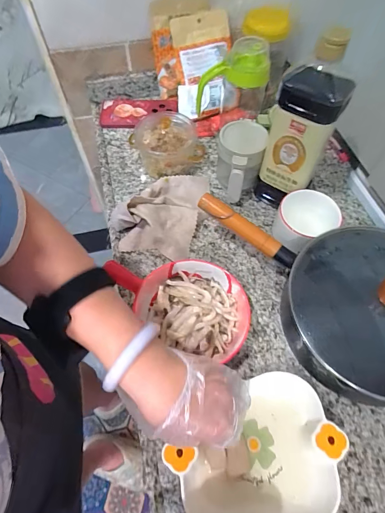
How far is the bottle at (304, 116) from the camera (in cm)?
45.9
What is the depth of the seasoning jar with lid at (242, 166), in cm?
54.5
